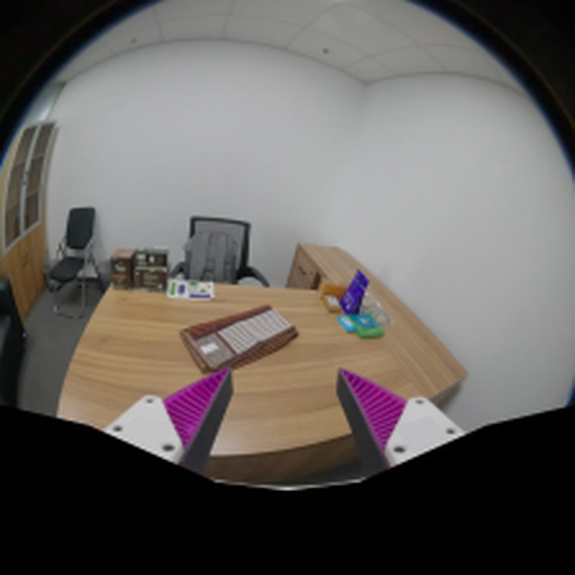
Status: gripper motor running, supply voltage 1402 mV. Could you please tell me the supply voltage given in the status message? The supply voltage given is 1402 mV.
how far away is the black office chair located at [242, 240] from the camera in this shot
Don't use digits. one hundred forty-six centimetres
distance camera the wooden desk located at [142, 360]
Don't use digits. fifty centimetres
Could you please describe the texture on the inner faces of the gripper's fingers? The inner faces of the gripper's fingers are covered in parallel ridges.
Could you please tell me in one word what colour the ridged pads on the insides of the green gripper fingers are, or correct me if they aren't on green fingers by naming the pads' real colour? Magenta
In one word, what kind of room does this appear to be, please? Office
